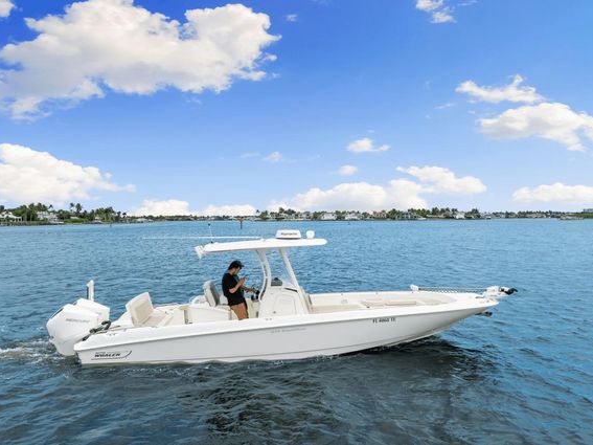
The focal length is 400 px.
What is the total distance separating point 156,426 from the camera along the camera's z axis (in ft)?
23.9

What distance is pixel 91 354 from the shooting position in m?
9.38

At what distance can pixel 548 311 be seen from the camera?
51.2ft

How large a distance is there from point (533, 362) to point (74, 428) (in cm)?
1048

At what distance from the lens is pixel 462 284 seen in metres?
22.5

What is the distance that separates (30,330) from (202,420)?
933cm

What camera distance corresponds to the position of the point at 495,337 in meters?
12.2

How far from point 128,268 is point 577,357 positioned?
28252mm

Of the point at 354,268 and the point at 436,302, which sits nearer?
the point at 436,302

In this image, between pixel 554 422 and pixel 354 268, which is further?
pixel 354 268

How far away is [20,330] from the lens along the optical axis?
13.4 m

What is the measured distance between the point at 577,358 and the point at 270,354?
315 inches

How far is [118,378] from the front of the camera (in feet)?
29.8

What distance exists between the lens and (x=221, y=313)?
32.2 ft

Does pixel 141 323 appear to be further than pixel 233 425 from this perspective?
Yes

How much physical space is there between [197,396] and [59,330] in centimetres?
404

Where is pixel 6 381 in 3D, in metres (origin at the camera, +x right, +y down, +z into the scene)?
(-6.66, 3.66, 9.16)

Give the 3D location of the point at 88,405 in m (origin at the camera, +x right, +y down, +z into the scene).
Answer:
(-4.18, 3.69, 8.02)

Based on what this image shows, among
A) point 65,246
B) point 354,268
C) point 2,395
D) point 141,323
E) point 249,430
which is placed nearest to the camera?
point 249,430

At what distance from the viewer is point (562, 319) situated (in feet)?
47.0

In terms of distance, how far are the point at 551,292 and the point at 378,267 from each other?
1239 cm

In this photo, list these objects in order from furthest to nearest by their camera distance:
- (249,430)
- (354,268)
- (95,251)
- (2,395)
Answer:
(95,251) > (354,268) > (2,395) > (249,430)

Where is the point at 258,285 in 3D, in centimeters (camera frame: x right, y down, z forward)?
(-109, 182, 1155)
